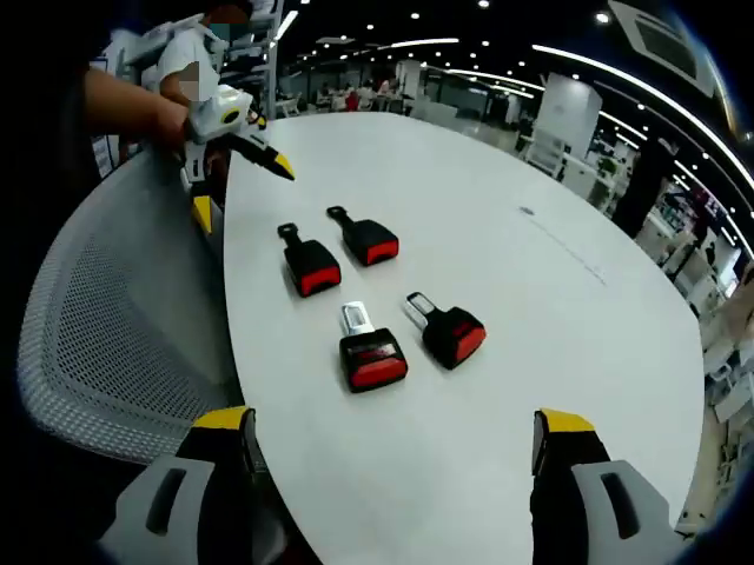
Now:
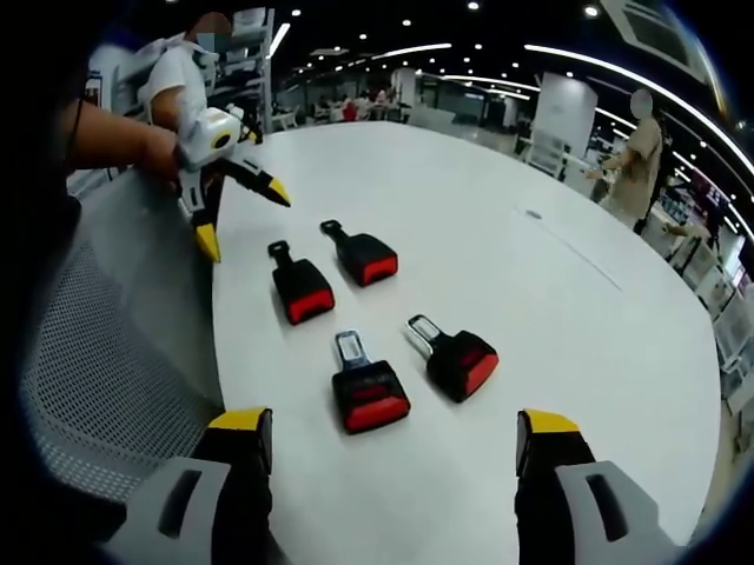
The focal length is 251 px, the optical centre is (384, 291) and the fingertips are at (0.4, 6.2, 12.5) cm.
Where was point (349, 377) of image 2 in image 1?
[355, 341]
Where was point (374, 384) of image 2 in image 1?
[376, 347]
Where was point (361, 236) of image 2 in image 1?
[365, 221]
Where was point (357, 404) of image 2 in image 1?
[362, 363]
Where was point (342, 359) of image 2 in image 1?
[348, 327]
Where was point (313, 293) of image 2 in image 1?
[322, 270]
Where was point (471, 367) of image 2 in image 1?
[461, 338]
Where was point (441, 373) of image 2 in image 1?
[434, 343]
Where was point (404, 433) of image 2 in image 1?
[401, 394]
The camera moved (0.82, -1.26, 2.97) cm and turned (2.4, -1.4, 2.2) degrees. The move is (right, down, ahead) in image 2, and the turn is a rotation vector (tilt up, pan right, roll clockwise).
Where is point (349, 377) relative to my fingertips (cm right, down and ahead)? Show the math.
In image 1: (355, 341)
Lens distortion: too large to triangulate
Depth ~ 17.8 cm
Right of the camera ~ -2.6 cm
Down from the camera ~ 6.5 cm
From the fingertips = (right, down, depth) - fingertips = (-2.6, 6.5, 17.8) - (0.4, 6.2, 12.5) = (-3.0, 0.3, 5.3) cm
Between the fingers? no
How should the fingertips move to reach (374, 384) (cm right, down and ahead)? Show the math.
In image 1: (376, 347)
Lens distortion: too large to triangulate
Depth ~ 17.3 cm
Right of the camera ~ -0.7 cm
Down from the camera ~ 6.8 cm
From the fingertips = (right, down, depth) - fingertips = (-0.7, 6.8, 17.3) - (0.4, 6.2, 12.5) = (-1.1, 0.6, 4.8) cm
Between the fingers? no
